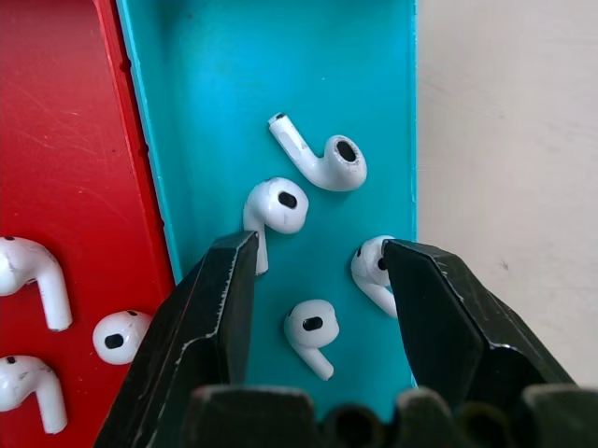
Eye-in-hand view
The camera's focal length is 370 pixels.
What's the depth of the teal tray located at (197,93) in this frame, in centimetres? 10.4
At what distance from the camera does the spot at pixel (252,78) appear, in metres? 0.105
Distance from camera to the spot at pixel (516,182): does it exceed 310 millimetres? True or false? False.
